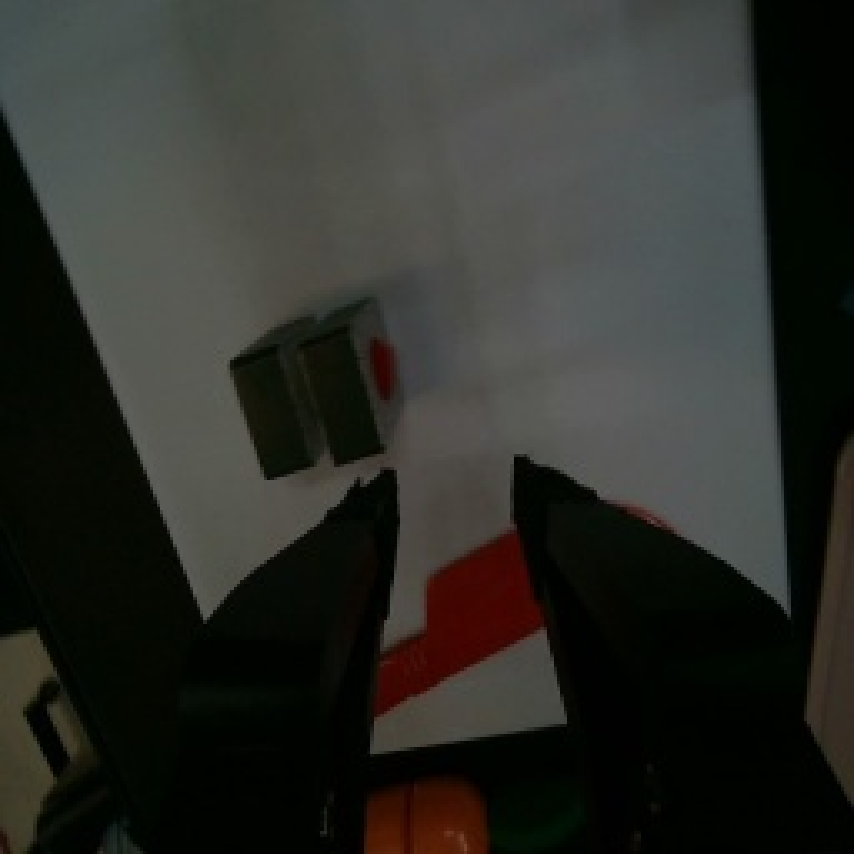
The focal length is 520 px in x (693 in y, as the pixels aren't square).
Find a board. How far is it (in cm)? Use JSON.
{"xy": [535, 201], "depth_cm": 18.7}
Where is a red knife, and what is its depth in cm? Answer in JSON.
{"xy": [505, 608], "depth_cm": 23.6}
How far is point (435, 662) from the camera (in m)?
0.249
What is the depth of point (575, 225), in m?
0.187
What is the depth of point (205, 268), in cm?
21.0
